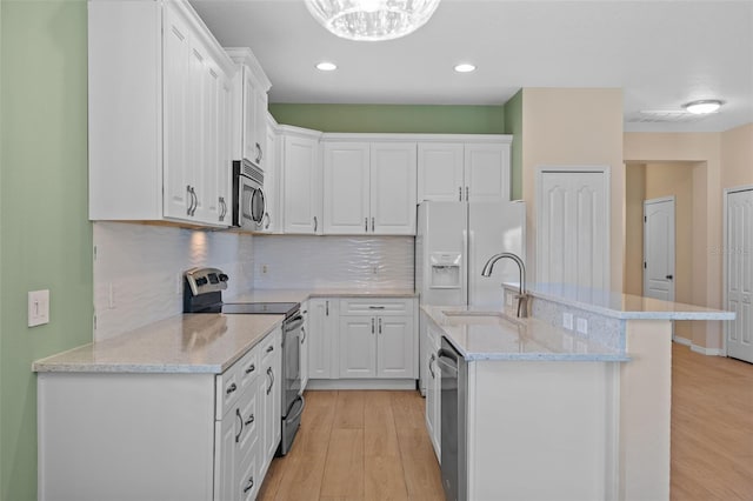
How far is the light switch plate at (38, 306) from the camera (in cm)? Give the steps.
Endpoints: (38, 290), (38, 326)
Physical size ~ 13.0 cm
Size in pixels = 326 - 290 = 36 px
Focal length ~ 530 px
Distance from the camera = focal length * physical size / size in pixels = 530 * 13.0 / 36 = 191.4 cm
